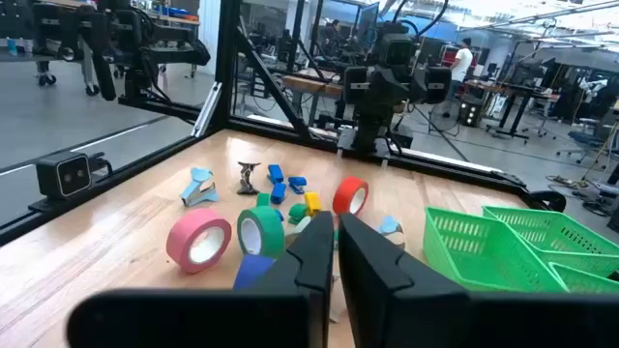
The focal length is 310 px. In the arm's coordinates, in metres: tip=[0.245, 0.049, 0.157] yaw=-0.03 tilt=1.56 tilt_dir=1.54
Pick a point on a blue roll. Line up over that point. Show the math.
Blue roll: at (256, 264)
Spot straight below the gripper: below the picture
Offset right in the picture ≈ -0.035 m
Offset up in the picture ≈ 0.121 m
Picture right, in the arm's axes = (cos(yaw), sin(yaw)) = (cos(-0.03), sin(-0.03)) = (1.000, -0.030)
Picture up, in the arm's axes = (-sin(yaw), cos(yaw)) = (0.030, 1.000)
Move = offset right · picture right + offset up · picture up = -0.035 · (1.000, -0.030) + 0.121 · (0.030, 1.000) = (-0.031, 0.122) m
Goal = tip + move = (0.245, 0.049) + (-0.031, 0.122) = (0.214, 0.171) m
Length of the move = √((-0.031)² + 0.122²) = 0.126 m
Lined up before moving (within 0.02 m)? 0.126 ≥ 0.02, so no
